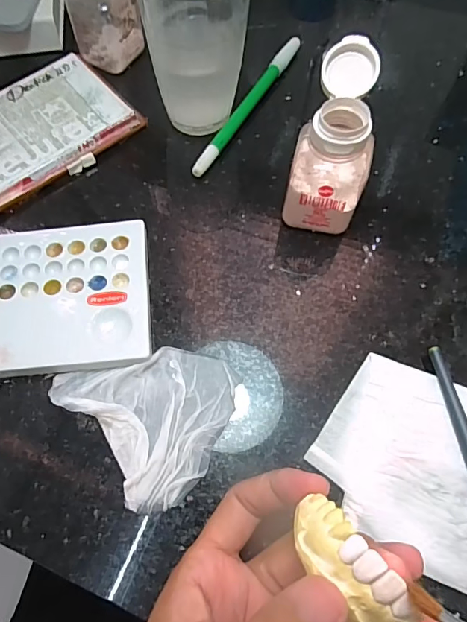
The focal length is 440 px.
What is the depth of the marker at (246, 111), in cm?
31.1
